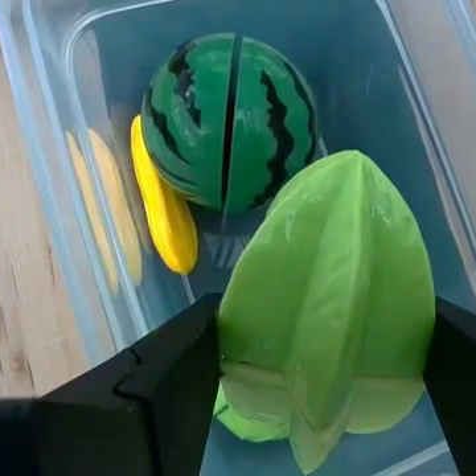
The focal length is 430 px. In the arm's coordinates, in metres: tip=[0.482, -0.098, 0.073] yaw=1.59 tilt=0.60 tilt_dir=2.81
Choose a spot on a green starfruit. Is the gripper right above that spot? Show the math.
Green starfruit: at (328, 298)
Where the gripper would land: (328, 316)
Error right in the picture ≈ -0.008 m
Error up in the picture ≈ 0.003 m
Picture right, in the arm's axes = (cos(yaw), sin(yaw)) = (cos(1.59), sin(1.59)) = (-0.019, 1.000)
Picture up, in the arm's axes = (-sin(yaw), cos(yaw)) = (-1.000, -0.019)
Move = error right × picture right + error up × picture up = -0.008 × (-0.019, 1.000) + 0.003 × (-1.000, -0.019) = (-0.003, -0.008) m
Goal = tip + move = (0.482, -0.098) + (-0.003, -0.008) = (0.479, -0.106) m
Distance to move = √((-0.003)² + (-0.008)²) = 0.009 m
Lined up (within 0.02 m)? 0.009 < 0.02, so yes
